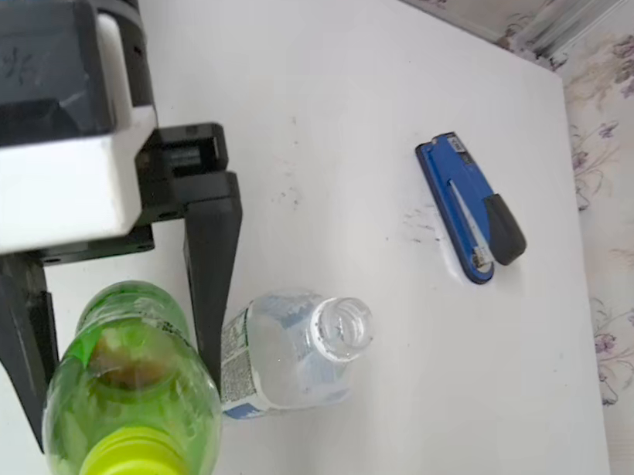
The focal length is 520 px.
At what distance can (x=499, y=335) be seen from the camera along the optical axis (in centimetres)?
57.8

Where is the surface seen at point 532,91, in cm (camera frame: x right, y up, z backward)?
(27.9, 17.4, -76.2)

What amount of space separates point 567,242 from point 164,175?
2.036ft

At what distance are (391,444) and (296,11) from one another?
43.1cm

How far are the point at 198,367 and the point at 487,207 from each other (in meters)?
0.444

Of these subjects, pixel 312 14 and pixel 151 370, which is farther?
pixel 312 14

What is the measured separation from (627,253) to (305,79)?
0.426m

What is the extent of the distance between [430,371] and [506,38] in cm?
48.6

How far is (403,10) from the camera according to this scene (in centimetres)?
69.0

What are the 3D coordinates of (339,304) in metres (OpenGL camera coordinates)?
(0.010, -0.032, -0.257)

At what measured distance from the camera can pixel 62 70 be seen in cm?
10.3

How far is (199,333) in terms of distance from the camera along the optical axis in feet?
0.616

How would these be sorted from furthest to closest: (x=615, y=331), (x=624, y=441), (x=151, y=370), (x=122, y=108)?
(x=615, y=331), (x=624, y=441), (x=151, y=370), (x=122, y=108)

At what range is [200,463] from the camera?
0.486 feet

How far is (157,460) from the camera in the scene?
0.386ft

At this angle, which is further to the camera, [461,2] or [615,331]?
[461,2]

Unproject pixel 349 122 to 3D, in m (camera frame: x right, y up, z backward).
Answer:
(0.030, 0.110, -0.580)

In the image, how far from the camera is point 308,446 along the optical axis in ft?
1.394

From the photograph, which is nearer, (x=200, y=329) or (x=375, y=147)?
(x=200, y=329)

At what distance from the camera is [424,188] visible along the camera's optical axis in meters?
0.600

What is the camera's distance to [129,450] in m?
0.119

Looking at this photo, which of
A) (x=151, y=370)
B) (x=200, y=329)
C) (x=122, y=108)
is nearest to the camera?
(x=122, y=108)

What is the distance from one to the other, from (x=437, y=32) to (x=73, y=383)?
657 millimetres
